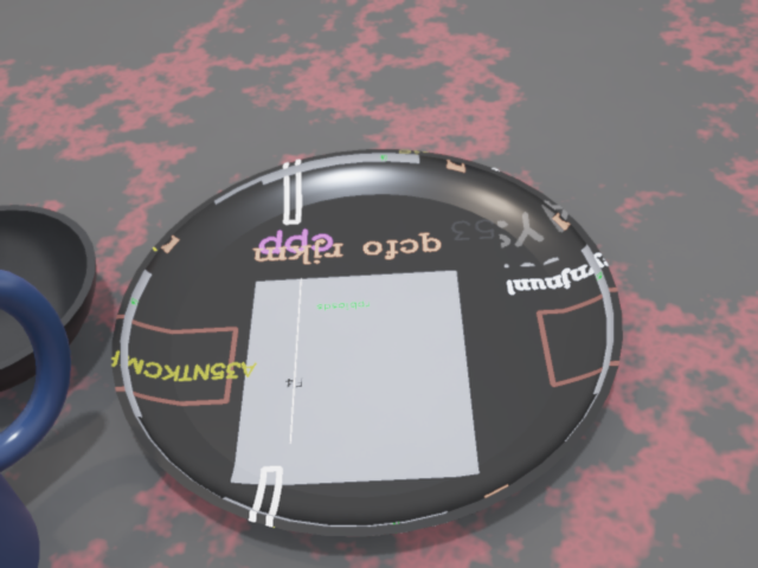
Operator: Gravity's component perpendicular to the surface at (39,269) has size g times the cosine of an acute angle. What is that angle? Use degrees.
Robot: 46
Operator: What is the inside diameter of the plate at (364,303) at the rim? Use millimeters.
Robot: 172
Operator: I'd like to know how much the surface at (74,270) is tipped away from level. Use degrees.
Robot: 56
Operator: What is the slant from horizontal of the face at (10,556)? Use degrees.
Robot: 90
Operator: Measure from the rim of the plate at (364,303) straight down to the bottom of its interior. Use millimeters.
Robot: 10
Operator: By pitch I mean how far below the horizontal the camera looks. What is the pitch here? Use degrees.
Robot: 46
